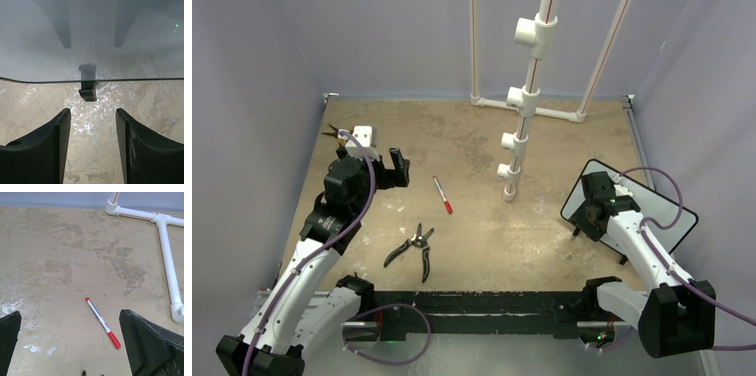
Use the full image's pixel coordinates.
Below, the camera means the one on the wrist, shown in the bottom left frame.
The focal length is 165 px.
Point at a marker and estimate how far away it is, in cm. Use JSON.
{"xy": [102, 323], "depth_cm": 39.9}
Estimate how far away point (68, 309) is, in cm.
40.8
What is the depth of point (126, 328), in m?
0.129
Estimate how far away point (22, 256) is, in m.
0.455
